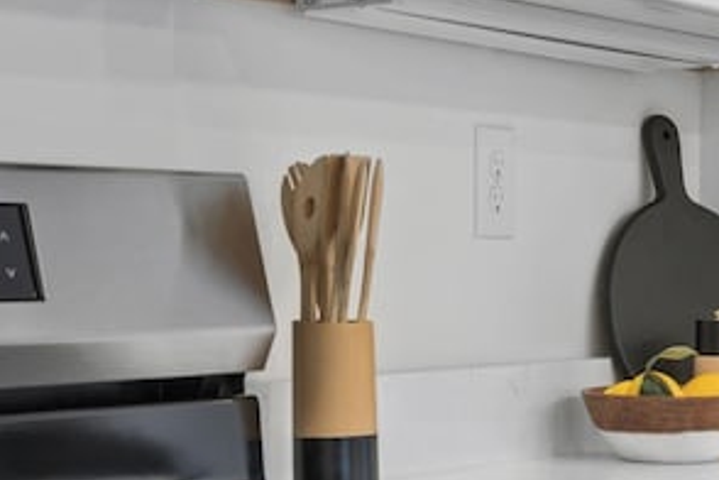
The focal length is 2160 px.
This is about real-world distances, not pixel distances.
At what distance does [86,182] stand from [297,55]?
0.46 meters

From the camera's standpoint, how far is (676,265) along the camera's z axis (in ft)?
8.91

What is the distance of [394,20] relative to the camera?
2166mm

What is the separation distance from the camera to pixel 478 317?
2425mm

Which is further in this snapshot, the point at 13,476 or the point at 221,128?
the point at 221,128

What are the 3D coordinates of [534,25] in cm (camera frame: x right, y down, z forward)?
(18, -22, 226)

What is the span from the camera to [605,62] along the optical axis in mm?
2569

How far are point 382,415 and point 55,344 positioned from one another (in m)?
0.58

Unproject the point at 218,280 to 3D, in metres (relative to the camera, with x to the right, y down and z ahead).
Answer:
(-0.12, 0.03, 1.85)

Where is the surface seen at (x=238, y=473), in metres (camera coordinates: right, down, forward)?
(-0.10, 0.20, 1.87)

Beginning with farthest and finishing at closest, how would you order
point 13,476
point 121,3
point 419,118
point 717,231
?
point 717,231 → point 419,118 → point 121,3 → point 13,476

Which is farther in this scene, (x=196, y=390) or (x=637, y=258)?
(x=637, y=258)

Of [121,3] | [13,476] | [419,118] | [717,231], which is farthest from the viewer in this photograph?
[717,231]

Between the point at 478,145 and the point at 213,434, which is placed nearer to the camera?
the point at 213,434

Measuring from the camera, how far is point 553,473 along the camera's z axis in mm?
2255

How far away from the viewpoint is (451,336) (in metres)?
2.38

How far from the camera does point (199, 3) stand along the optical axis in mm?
2036

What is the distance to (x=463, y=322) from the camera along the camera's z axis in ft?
7.87

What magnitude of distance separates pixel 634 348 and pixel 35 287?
44.0 inches

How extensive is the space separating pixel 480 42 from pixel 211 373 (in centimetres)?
66

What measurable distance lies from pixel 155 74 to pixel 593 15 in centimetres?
51

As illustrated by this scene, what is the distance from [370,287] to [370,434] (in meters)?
0.23

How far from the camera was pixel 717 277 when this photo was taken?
2.73 metres
